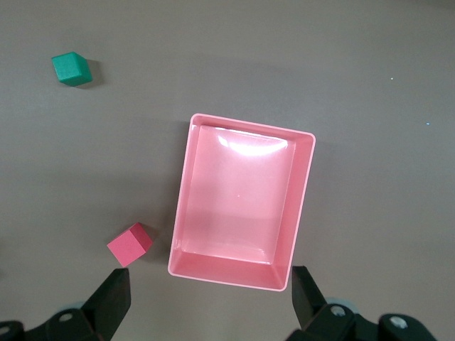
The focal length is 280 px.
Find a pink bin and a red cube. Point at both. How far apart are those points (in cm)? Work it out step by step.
Pink bin: pixel (252, 128), depth ≈ 55.0 cm
Red cube: pixel (131, 244), depth ≈ 57.2 cm
Difference across the image ≈ 34.7 cm
Depth difference = 57.2 - 55.0 = 2.2 cm
Straight-line distance = √(difference across the image² + depth difference²) = √(34.7² + 2.2²) = 34.8 cm
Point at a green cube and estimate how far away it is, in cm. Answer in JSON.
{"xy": [71, 69], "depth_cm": 55.1}
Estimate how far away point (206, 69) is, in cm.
60.2
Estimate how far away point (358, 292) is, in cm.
65.9
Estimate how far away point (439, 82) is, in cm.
61.3
